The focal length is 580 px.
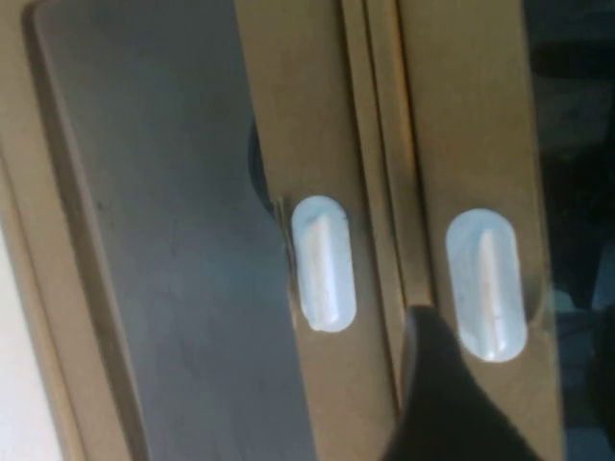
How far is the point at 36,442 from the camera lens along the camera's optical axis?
0.217 m

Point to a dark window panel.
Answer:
(163, 241)

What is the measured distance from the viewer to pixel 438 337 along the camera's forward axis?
0.287ft

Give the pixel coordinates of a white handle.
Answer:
(485, 285)

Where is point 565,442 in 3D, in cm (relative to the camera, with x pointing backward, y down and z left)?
(-4.5, 1.6, -2.0)

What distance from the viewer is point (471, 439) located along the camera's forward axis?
0.149ft

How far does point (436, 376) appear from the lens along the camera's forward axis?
0.062 m

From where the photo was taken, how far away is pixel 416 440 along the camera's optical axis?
46 mm

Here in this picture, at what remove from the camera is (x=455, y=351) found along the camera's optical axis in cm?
8.2

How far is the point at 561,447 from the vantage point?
0.045 m

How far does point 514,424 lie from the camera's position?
0.147ft

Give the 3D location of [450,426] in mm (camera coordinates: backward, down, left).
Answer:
(-45, 15, -12)
